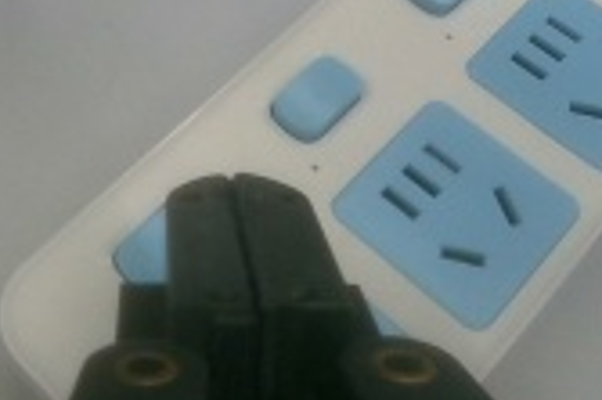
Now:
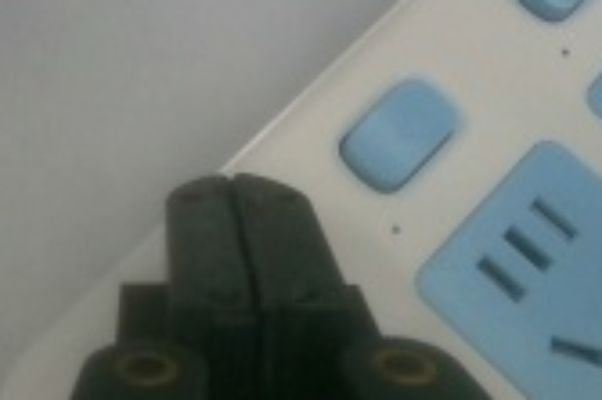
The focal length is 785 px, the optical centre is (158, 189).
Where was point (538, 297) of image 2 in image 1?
[431, 216]
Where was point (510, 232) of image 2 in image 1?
[407, 169]
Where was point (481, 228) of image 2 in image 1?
[384, 166]
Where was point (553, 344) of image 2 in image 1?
[443, 251]
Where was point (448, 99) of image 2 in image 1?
[355, 71]
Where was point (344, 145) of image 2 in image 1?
[273, 108]
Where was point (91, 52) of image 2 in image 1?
[77, 62]
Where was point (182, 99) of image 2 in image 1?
[151, 97]
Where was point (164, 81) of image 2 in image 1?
[136, 83]
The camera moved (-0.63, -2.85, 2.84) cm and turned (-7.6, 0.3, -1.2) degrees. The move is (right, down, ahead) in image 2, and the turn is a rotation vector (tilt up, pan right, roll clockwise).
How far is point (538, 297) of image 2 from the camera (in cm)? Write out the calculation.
Same point in image 1: (431, 216)
Lens distortion: small
With the camera's turn undone = (431, 216) rotated by (7.6, -0.3, 1.2) degrees = (428, 117)
Parallax in y = 117 - 297 = -180 px
Pixels from centre = 117 - 189 = -72 px
Depth = (focal length * move down - pixels from centre * move ahead) / parallax = (785 * (-2.85) - (-72) * 2.84) / (-180) = (-2237.25 - (-204.48)) / (-180) = -2032.77 / (-180) = 11.3 cm
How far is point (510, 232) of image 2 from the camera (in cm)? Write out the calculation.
Same point in image 1: (407, 169)
Lens distortion: small
With the camera's turn undone = (407, 169) rotated by (7.6, -0.3, 1.2) degrees = (407, 69)
Parallax in y = 69 - 232 = -163 px
Pixels from centre = 69 - 189 = -120 px
Depth = (focal length * move down - pixels from centre * move ahead) / parallax = (785 * (-2.85) - (-120) * 2.84) / (-163) = (-2237.25 - (-340.8)) / (-163) = -1896.45 / (-163) = 11.6 cm
